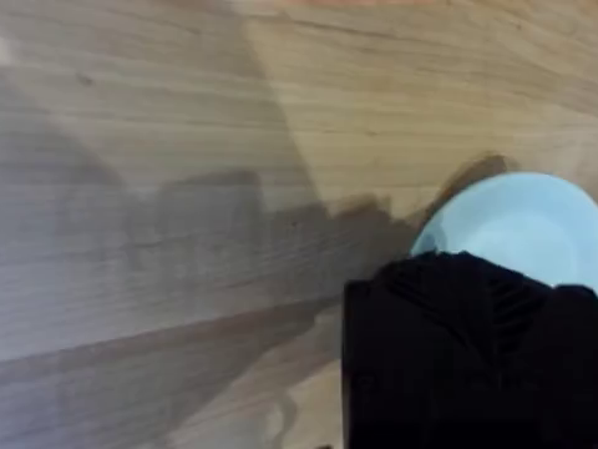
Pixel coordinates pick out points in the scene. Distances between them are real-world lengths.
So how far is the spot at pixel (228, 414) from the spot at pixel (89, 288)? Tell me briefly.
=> approx 7.8 cm
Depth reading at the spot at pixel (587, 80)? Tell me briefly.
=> The camera is 24.2 cm from the spot at pixel (587, 80).
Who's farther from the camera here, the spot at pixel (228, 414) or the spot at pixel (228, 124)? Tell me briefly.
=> I think the spot at pixel (228, 414).
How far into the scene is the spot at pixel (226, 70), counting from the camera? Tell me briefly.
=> Roughly 12.1 cm from the viewpoint.
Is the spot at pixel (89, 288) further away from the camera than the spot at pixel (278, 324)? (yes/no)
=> no
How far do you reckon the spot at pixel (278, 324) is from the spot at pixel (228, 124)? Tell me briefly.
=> roughly 7.7 cm
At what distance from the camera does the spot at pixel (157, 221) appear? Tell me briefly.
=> 12.5 cm or so.
